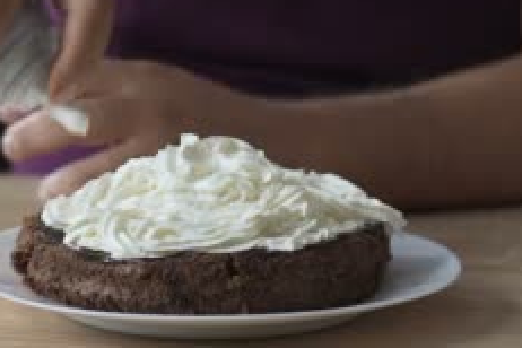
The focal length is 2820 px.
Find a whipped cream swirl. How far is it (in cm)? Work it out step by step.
Position in the image: (213, 206)
Edge pixels: (46, 206), (389, 206)
Apparent span = 389 - 46 = 343 px
Actual span ≈ 18.0 cm
Depth = focal length · actual span / apparent span = 2820 · 18.0 / 343 = 148.0 cm
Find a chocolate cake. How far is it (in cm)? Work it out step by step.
Position in the image: (206, 238)
Edge pixels: (16, 242), (401, 224)
Apparent span = √((401 - 16)² + (242 - 224)²) = 385 px
Actual span ≈ 19.9 cm
Depth = focal length · actual span / apparent span = 2820 · 19.9 / 385 = 145.8 cm
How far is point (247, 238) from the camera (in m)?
1.44
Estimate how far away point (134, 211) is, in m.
1.47
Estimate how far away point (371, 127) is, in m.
1.84
